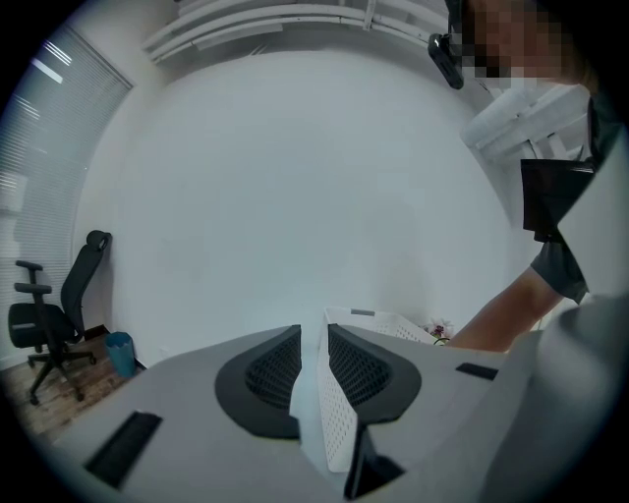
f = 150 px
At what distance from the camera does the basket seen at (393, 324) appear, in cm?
45.1
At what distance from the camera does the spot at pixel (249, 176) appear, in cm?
54.7
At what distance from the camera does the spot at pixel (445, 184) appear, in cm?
55.2
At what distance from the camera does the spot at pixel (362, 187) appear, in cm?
54.6
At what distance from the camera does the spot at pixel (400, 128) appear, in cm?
55.5
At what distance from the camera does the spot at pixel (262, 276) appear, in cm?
54.1
